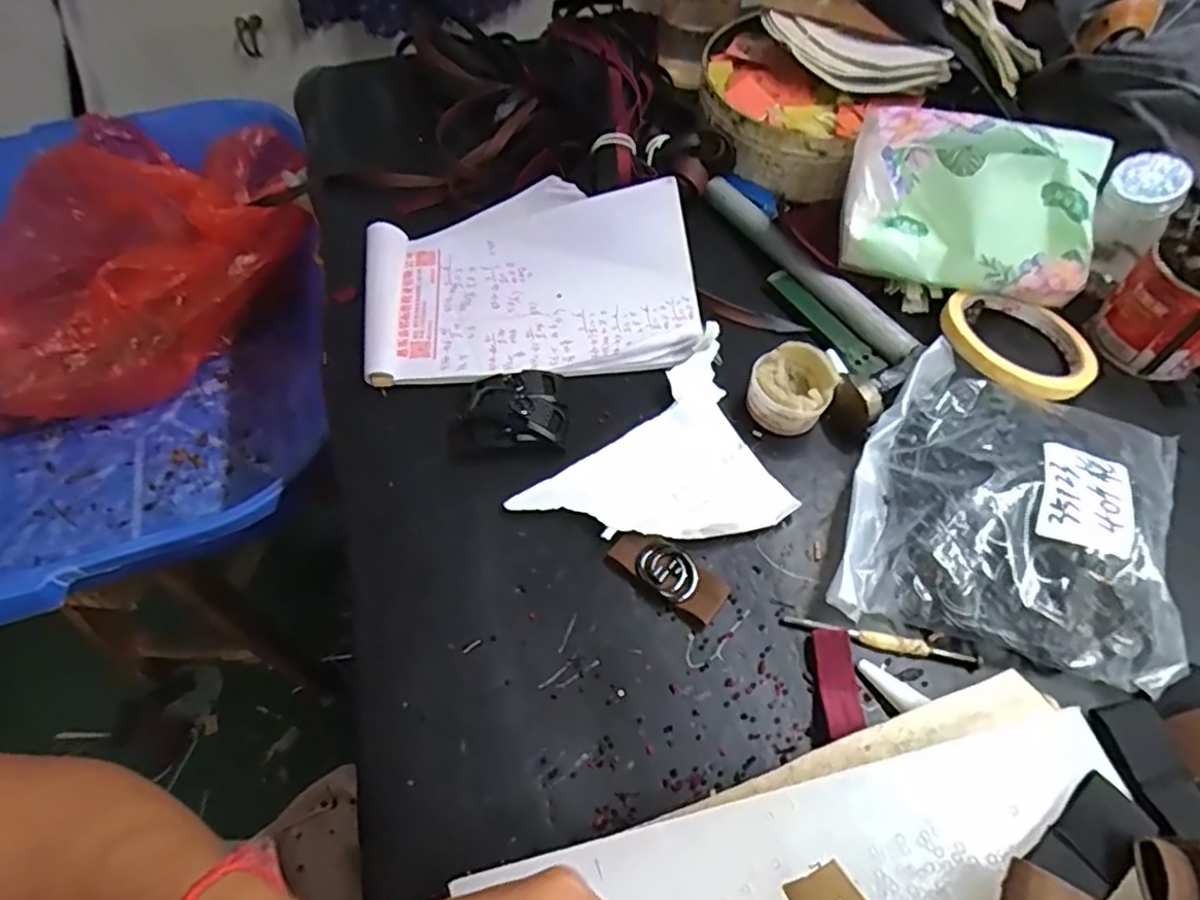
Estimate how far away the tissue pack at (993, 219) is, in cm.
41.9
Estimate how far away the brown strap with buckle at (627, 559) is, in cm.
35.4
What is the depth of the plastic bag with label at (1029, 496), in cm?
35.0
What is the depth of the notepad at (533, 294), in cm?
44.6
